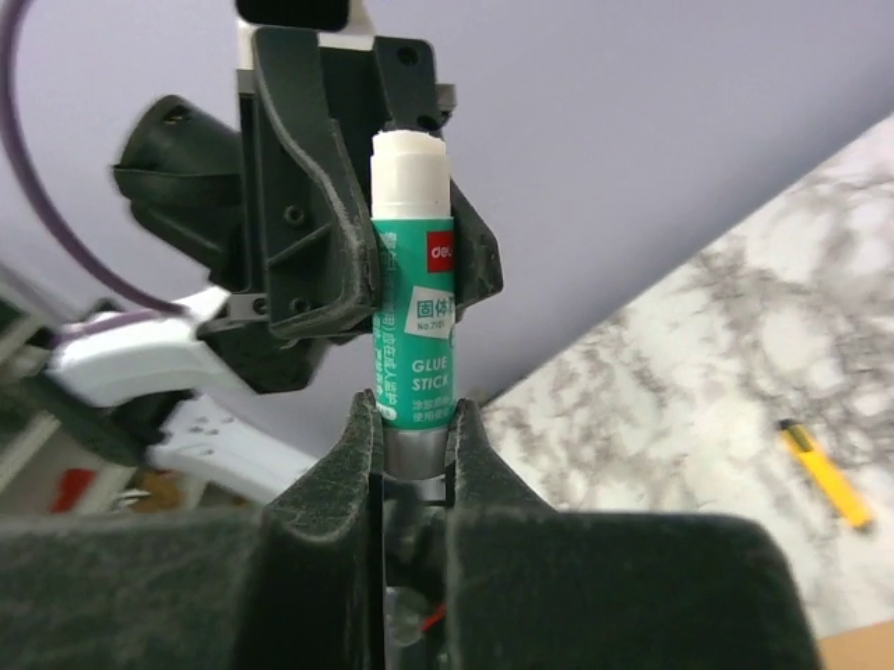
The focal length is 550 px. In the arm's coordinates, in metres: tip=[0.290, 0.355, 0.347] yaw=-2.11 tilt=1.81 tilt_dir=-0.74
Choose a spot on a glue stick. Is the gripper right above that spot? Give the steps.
Glue stick: at (415, 314)
Where the gripper would land: (429, 410)
Offset right in the image: about 0.023 m (measured parallel to the ground, though from here the point appears left of the landing spot)
Offset up in the image: about -0.013 m (measured parallel to the ground, though from here the point appears above the landing spot)
Image right, in the arm's axes = (cos(yaw), sin(yaw)) = (cos(-2.11), sin(-2.11)) = (-0.513, -0.858)
Image up, in the arm's axes = (-sin(yaw), cos(yaw)) = (0.858, -0.513)
Move = offset right * image right + offset up * image up = 0.023 * (-0.513, -0.858) + (-0.013) * (0.858, -0.513) = (-0.023, -0.013) m
Goal = tip + move = (0.290, 0.355) + (-0.023, -0.013) = (0.267, 0.342) m
Length of the move = sqrt((-0.023)^2 + (-0.013)^2) = 0.026 m
Lined up (within 0.02 m)? 0.026 >= 0.02, so no
